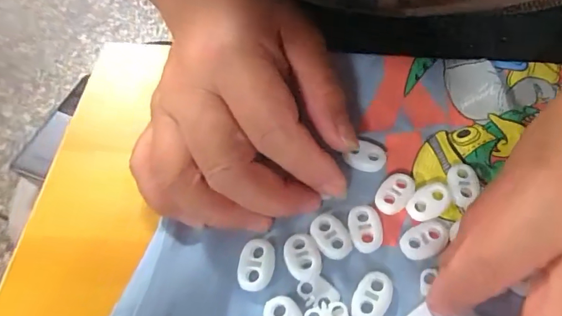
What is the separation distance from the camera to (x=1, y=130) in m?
0.970

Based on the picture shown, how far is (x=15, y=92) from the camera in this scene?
100.1 cm

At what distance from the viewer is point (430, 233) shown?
0.184 m

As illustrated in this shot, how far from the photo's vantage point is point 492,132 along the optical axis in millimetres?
214

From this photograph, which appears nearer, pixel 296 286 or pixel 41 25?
pixel 296 286

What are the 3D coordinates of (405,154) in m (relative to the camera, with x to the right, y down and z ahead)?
(0.064, -0.002, 0.212)

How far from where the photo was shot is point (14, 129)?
3.173 ft

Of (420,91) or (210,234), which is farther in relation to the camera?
(420,91)

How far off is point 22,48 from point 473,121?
44.04 inches

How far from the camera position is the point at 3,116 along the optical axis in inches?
38.66

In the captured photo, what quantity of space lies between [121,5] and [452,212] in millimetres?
1090

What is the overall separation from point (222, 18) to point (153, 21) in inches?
38.24

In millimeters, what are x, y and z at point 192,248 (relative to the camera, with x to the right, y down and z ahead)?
(-37, 39, 196)

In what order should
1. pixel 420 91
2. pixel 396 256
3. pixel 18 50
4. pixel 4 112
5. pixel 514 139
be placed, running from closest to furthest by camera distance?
pixel 396 256 → pixel 514 139 → pixel 420 91 → pixel 4 112 → pixel 18 50

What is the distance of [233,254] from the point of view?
196mm

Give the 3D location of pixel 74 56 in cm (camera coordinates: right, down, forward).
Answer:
(-43.6, -21.7, 105.2)

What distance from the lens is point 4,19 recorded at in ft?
3.783

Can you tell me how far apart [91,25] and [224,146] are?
1.061 metres

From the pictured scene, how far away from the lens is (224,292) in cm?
18.8

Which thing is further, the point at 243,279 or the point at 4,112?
the point at 4,112

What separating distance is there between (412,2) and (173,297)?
0.612 ft

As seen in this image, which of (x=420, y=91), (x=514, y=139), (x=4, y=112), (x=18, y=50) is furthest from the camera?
(x=18, y=50)

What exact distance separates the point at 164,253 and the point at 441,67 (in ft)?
0.567
